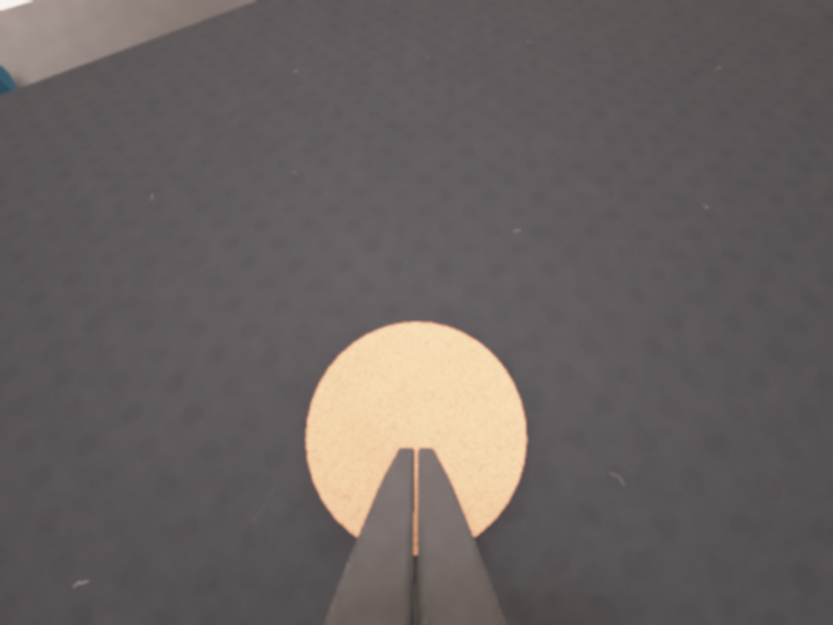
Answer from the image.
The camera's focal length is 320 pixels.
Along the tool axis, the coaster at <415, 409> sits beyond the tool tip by 0.036 meters.
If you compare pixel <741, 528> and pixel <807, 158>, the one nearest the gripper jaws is pixel <741, 528>.
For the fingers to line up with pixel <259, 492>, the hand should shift 0.067 meters left.
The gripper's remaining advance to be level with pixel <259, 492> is 0.021 meters.
